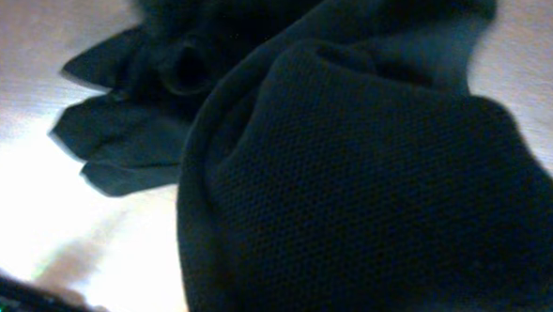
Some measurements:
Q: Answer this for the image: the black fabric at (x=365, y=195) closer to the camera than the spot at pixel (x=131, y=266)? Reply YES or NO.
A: YES.
